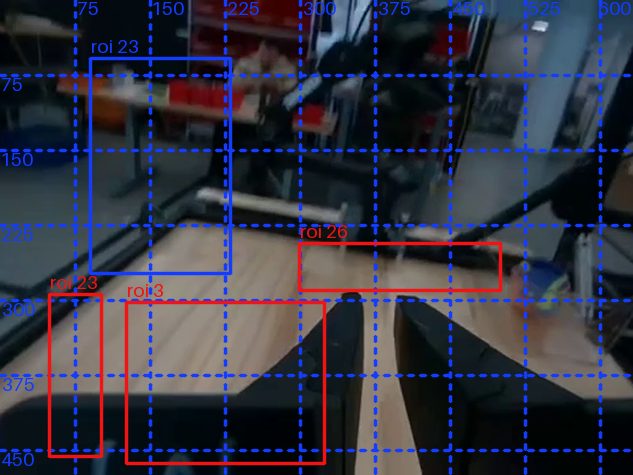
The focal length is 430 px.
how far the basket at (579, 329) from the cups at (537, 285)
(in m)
The distance is about 0.118 m.
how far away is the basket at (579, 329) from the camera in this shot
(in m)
About 0.643 m.
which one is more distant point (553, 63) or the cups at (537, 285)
Point (553, 63) is farther.
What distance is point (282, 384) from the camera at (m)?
The camera is 0.062 m from point (282, 384).
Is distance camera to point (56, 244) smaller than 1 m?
no
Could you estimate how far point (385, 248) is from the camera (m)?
Around 0.802 m.
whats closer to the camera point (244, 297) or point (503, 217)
Point (244, 297) is nearer the lens.
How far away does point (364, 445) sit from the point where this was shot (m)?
The depth is 0.404 m.
